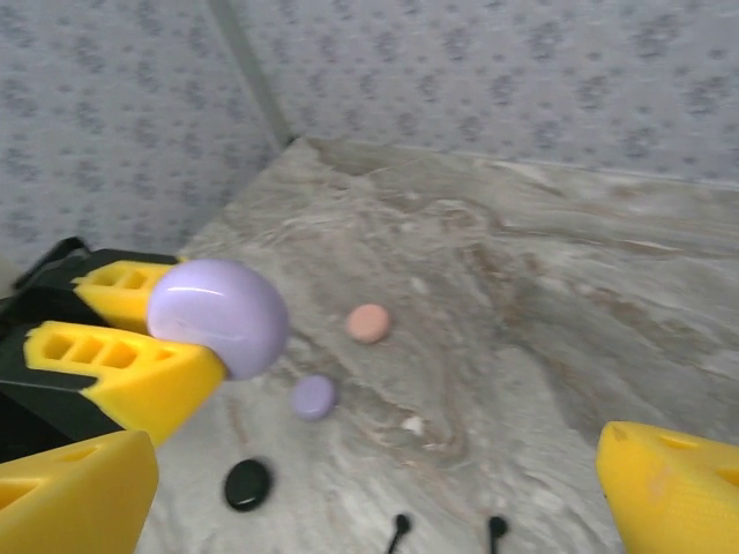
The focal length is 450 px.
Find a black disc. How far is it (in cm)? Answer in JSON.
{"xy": [247, 485], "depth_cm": 43.2}
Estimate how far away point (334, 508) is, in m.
0.413
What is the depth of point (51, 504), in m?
0.066
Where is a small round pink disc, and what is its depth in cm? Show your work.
Pixel: (367, 323)
Endpoints: (346, 323), (389, 323)
Size in the image = 389 − 346 = 43 px
Actual size ≈ 5.1 cm
Depth = focal length × actual size ÷ size in the image = 450 × 5.1 ÷ 43 = 53.4 cm
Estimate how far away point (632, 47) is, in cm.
49.1
